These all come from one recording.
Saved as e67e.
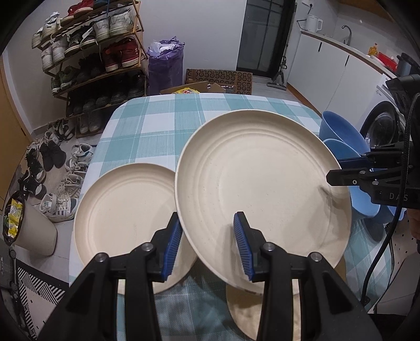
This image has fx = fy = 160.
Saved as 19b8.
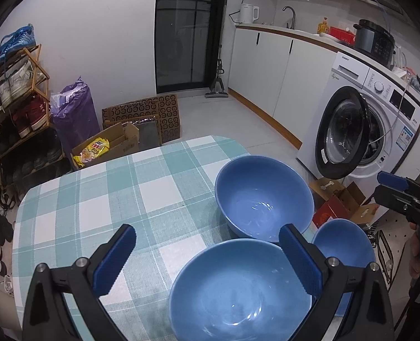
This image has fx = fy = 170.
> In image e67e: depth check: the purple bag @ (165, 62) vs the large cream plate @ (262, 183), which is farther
The purple bag.
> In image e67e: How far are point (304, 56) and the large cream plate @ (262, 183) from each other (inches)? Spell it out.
Seventy-nine inches.
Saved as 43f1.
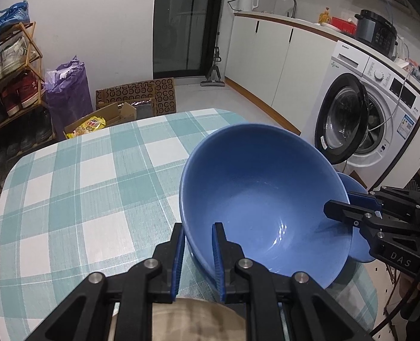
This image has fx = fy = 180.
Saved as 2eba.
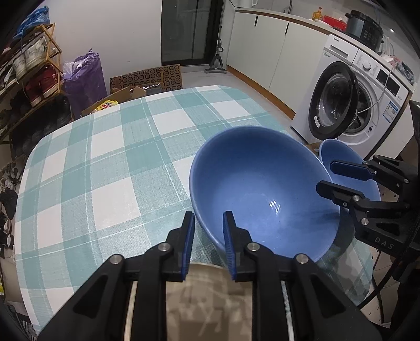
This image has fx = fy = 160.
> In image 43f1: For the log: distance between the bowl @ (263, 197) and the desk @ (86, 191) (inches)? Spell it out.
Twelve inches.
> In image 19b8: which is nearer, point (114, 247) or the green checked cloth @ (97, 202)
Point (114, 247).
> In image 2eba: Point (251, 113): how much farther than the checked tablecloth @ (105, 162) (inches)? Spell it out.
Five inches.
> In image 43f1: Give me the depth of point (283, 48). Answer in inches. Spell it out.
Forty-four inches.
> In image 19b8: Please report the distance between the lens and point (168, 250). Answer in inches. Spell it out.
Ten inches.
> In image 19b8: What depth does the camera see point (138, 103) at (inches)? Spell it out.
Thirty-seven inches.
